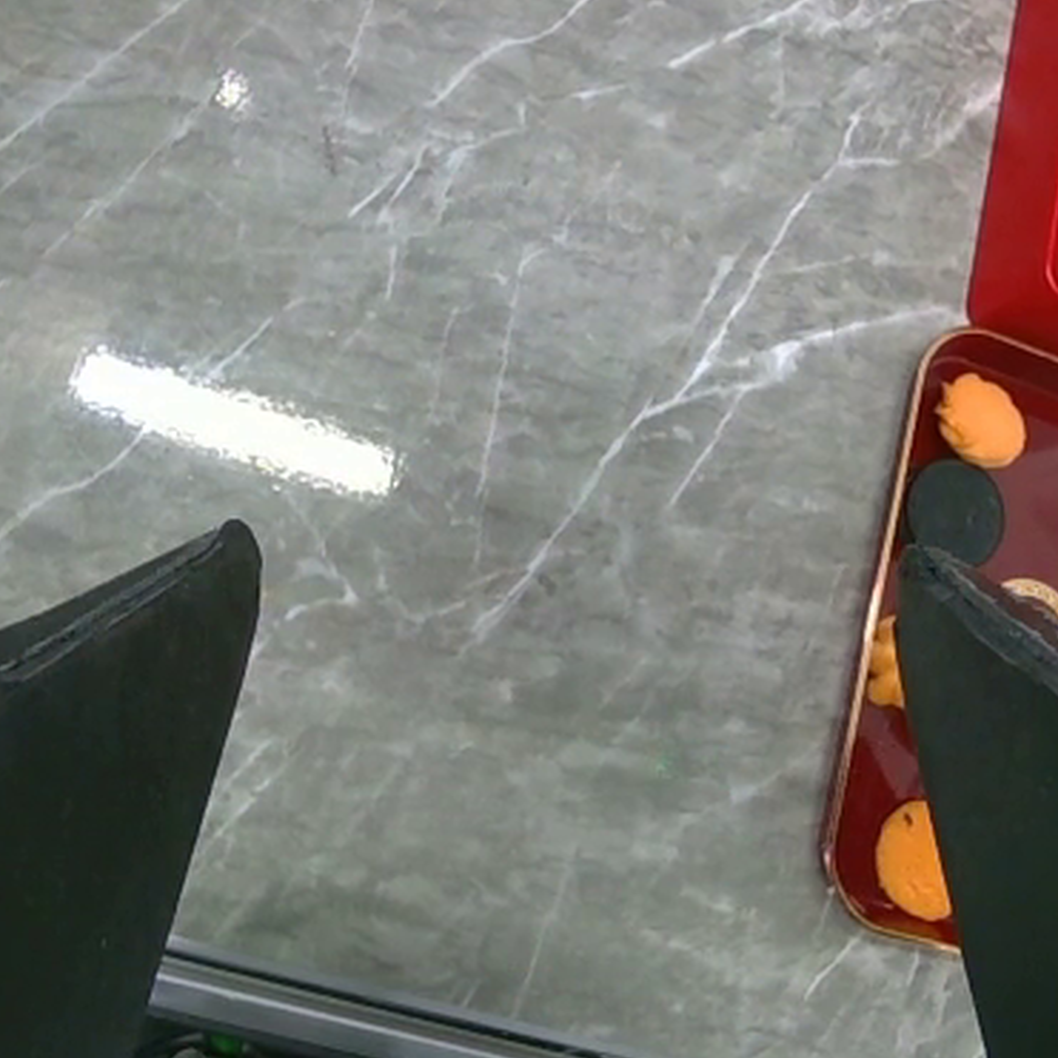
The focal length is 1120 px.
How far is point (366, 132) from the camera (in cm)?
42.0
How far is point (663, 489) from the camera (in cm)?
42.8
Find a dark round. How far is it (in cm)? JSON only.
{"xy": [953, 497], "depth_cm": 44.6}
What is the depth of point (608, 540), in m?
0.418
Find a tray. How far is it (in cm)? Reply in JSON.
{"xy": [1030, 295], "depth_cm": 44.3}
